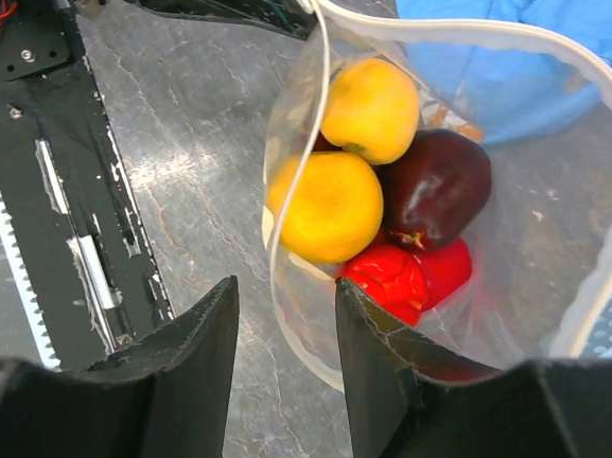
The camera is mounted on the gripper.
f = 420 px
Which way should the camera pan to bring the dark maroon fruit located at (436,187) to the centre of the view, right or left? right
If someone viewed this photo upside down, would the red fruit located at (387,271) look higher than the dark maroon fruit located at (436,187) to them? yes
Is the horizontal gap from the dark maroon fruit located at (436,187) to the left edge bigger than half the image width? yes
